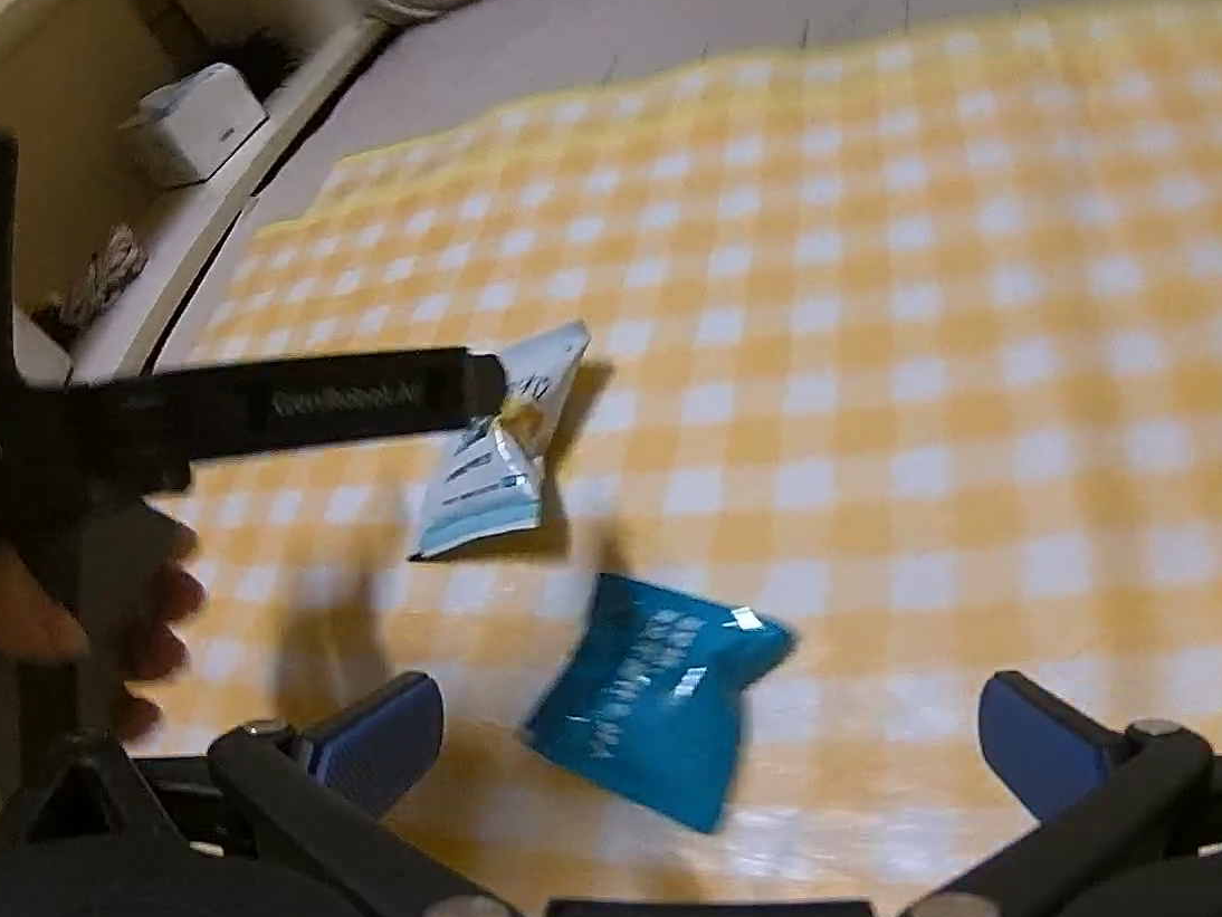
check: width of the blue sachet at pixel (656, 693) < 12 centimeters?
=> yes
